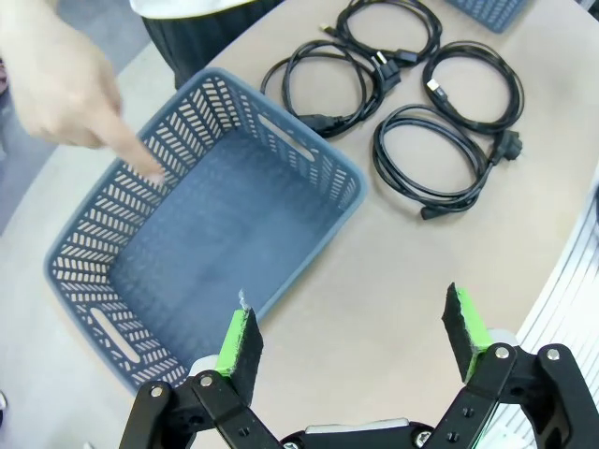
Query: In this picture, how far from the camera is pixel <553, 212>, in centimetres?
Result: Maybe 40.4 cm.
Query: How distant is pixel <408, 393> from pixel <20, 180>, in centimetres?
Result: Best guess: 219.3 cm.
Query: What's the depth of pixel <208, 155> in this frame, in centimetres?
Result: Approximately 44.3 cm.
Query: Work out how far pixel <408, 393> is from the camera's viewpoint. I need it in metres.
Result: I'd say 0.375 m.
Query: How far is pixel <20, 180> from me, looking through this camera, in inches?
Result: Approximately 59.6 in.
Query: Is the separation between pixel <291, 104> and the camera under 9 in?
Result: No
